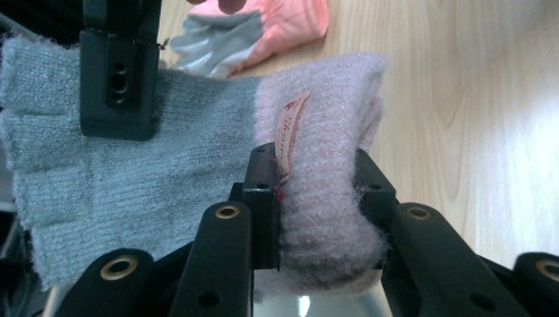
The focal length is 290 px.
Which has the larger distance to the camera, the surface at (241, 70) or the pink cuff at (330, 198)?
The surface at (241, 70)
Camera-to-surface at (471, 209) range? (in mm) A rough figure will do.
206 mm
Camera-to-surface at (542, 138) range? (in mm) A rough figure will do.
201 mm
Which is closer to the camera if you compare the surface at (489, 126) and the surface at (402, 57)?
The surface at (489, 126)
